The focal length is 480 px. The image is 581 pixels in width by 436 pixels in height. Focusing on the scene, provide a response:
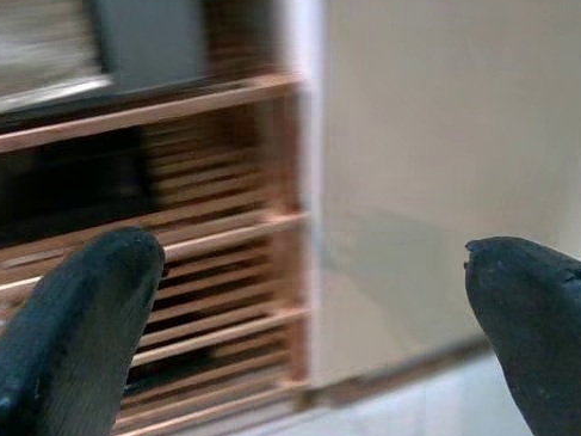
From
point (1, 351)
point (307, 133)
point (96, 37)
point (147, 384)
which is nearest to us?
point (1, 351)

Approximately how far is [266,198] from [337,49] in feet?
0.74

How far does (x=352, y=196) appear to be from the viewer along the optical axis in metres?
0.66

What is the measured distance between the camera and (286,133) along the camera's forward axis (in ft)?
1.90

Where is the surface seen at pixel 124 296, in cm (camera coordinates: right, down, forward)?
(-2.9, 1.4, 8.4)

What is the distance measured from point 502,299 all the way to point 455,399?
0.87m

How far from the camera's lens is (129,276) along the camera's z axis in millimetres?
86

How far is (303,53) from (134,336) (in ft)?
1.56

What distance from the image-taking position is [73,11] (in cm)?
45.7

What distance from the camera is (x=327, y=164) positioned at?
0.61m

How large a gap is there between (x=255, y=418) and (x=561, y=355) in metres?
0.88

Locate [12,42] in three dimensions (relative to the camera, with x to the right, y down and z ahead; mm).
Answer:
(-265, -167, 449)

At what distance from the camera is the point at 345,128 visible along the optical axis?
59.0 cm

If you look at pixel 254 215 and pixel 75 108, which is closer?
pixel 75 108

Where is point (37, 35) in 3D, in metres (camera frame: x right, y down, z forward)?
(-0.244, -0.176, 0.454)

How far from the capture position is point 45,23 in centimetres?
45.2

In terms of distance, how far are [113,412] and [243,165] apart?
24.34 inches

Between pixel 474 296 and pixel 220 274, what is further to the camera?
pixel 220 274

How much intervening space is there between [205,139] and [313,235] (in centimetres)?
23.6

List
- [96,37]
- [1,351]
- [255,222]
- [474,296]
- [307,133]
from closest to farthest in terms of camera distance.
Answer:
[1,351] < [474,296] < [96,37] < [307,133] < [255,222]

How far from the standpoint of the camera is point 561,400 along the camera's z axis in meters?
0.08

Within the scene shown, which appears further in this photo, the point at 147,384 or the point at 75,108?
the point at 147,384

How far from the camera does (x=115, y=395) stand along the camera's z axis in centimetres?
8.6
